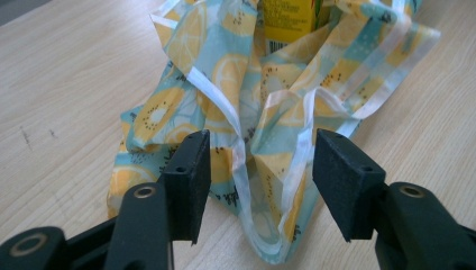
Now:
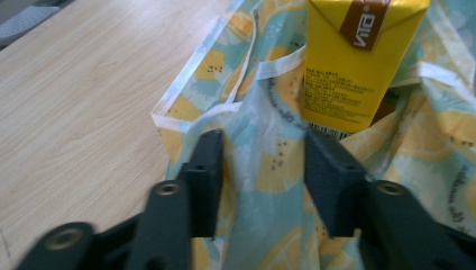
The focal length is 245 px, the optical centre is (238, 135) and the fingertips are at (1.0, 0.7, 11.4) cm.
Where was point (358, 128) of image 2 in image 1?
[300, 36]
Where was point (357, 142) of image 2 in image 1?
[298, 44]
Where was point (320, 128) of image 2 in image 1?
[277, 45]
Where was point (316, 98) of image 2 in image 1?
[270, 11]
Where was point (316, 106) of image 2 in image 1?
[271, 20]
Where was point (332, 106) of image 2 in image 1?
[282, 16]
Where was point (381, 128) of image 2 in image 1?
[318, 35]
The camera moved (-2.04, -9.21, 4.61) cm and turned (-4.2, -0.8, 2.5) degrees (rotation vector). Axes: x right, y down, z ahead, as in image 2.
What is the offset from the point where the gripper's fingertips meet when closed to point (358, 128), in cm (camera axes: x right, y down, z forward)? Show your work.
Same point in image 1: (300, 36)
Lens distortion: small
With the camera's turn undone = (300, 36) rotated by (4.2, 0.8, -2.5) degrees = (301, 11)
Shift in y = 11 - 128 = -117 px
Pixels from centre = 11 - 135 = -124 px
Depth = (focal length · move down - pixels from centre · move ahead) / shift = (245 · (-9.21) - (-124) · 4.61) / (-117) = (-2256.45 - (-571.64)) / (-117) = -1684.81 / (-117) = 14.4 cm
Right of the camera = (x - centre x) · depth / focal length = (358 - 238) · 14.4 / 245 = 7.1 cm
Down from the camera = (y - centre y) · depth / focal length = (128 - 135) · 14.4 / 245 = -0.4 cm
From the fingertips = (right, down, depth) - fingertips = (7.1, -0.4, 14.4) - (1.0, 0.7, 11.4) = (6.1, -1.1, 3.0) cm
Between the fingers? no
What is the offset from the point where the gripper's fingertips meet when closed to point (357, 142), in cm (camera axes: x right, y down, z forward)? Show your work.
Same point in image 1: (298, 44)
Lens distortion: small
With the camera's turn undone = (298, 44) rotated by (4.2, 0.8, -2.5) degrees = (299, 20)
Shift in y = 20 - 142 = -122 px
Pixels from centre = 20 - 135 = -115 px
Depth = (focal length · move down - pixels from centre · move ahead) / shift = (245 · (-9.21) - (-115) · 4.61) / (-122) = (-2256.45 - (-530.15)) / (-122) = -1726.3 / (-122) = 14.2 cm
Right of the camera = (x - centre x) · depth / focal length = (357 - 238) · 14.2 / 245 = 6.9 cm
Down from the camera = (y - centre y) · depth / focal length = (142 - 135) · 14.2 / 245 = 0.4 cm
From the fingertips = (right, down, depth) - fingertips = (6.9, 0.4, 14.2) - (1.0, 0.7, 11.4) = (5.9, -0.3, 2.8) cm
Between the fingers? no
